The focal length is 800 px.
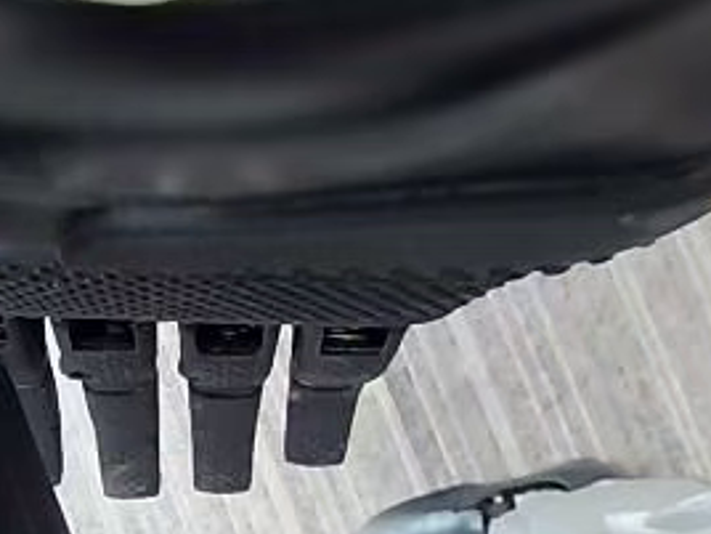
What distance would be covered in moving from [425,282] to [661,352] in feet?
1.79

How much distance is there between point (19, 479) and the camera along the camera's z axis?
0.184 ft

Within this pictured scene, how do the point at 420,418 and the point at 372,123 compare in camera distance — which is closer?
the point at 372,123

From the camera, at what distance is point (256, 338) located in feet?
0.45

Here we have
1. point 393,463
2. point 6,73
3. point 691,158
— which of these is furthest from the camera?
point 393,463

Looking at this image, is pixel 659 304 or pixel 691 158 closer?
pixel 691 158

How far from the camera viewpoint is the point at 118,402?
0.15 meters

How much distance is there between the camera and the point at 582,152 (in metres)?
0.07

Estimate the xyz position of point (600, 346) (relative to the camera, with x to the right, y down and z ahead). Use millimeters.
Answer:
(167, 59, 597)

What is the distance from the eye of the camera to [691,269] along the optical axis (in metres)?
0.60

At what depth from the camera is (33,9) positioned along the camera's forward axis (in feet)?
0.15

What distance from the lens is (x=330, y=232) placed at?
2.66 inches

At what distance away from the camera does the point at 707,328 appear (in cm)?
60.0

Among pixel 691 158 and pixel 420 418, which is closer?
pixel 691 158

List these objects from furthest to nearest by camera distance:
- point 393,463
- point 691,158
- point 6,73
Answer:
point 393,463, point 691,158, point 6,73

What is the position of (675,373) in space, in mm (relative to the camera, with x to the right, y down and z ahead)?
(215, 77, 596)

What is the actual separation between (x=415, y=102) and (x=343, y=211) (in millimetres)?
11

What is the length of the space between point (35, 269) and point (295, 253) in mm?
25

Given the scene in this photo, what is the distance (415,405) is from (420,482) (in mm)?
57

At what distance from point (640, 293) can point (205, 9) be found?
58.8cm

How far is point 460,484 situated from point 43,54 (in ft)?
1.80

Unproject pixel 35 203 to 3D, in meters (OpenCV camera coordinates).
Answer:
(-0.023, -0.005, 0.056)

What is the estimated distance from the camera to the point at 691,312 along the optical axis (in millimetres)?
601
